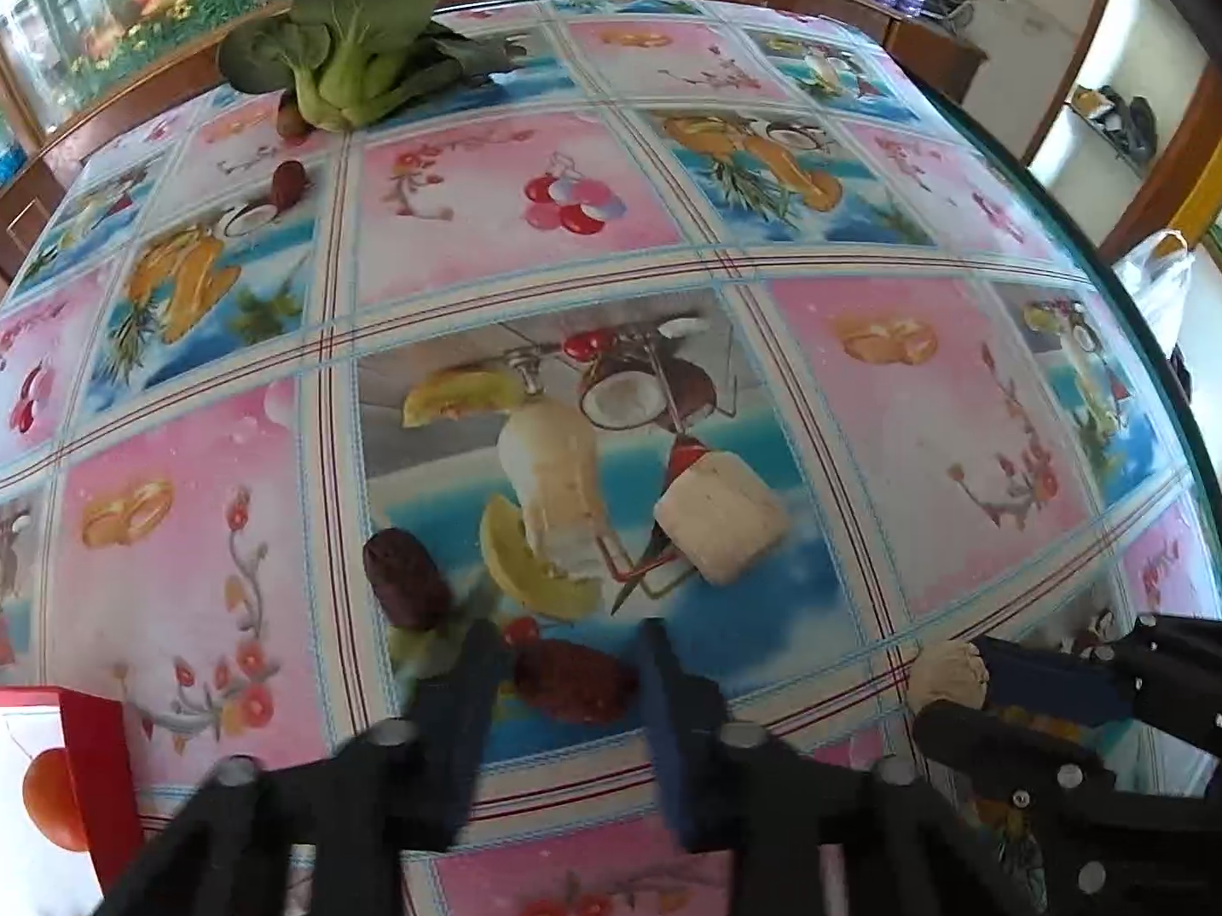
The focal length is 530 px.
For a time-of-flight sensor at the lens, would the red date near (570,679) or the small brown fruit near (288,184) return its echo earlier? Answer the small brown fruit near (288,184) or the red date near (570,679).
the red date
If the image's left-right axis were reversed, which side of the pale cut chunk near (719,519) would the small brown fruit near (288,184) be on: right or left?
right
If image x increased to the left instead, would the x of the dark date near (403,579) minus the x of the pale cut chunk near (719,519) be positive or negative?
positive
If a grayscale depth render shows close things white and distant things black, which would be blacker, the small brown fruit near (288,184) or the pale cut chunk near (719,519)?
the small brown fruit
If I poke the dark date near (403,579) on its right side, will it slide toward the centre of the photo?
no
